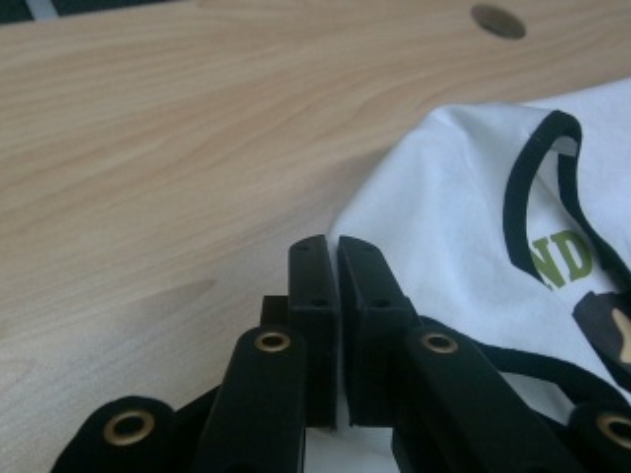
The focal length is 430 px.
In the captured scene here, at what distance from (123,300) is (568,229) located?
219 mm

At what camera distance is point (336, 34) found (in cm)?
30.1

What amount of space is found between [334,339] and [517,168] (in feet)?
0.51

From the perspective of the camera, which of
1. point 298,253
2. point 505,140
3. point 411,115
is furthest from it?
point 411,115

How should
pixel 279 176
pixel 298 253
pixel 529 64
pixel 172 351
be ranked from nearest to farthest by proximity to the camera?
pixel 298 253 → pixel 172 351 → pixel 279 176 → pixel 529 64

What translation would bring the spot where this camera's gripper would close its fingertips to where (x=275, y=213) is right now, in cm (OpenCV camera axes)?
(-2.2, -1.9, 9.4)

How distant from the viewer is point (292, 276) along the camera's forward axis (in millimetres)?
89

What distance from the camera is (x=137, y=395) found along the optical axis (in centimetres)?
15.1

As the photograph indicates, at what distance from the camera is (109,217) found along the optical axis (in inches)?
7.27

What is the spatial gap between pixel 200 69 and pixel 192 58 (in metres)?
0.01

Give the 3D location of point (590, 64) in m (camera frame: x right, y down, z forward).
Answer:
(0.223, -0.140, 0.361)

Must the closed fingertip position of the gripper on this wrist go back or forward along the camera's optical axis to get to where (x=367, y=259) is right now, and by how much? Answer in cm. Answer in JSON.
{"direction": "back", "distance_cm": 1.8}

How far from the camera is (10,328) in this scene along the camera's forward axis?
15.1 cm

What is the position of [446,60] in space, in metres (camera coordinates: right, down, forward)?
(0.094, -0.128, 0.315)

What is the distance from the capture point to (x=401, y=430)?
0.07 meters

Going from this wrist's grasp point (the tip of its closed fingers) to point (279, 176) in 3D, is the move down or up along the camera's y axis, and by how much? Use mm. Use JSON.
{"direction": "up", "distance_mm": 39}

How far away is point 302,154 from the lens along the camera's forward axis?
23.2cm

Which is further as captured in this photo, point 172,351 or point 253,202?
point 253,202

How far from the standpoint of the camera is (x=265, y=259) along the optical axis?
193mm

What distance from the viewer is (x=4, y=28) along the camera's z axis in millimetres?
231

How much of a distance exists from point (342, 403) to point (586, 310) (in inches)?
7.19

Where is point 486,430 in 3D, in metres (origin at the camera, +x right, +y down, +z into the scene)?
(0.020, 0.023, 0.053)

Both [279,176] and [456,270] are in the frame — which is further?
[279,176]

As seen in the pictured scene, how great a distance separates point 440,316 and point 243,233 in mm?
92

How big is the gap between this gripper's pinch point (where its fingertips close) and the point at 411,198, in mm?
74

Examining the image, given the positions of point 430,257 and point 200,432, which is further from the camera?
point 430,257

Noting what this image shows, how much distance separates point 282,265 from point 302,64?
0.486 feet
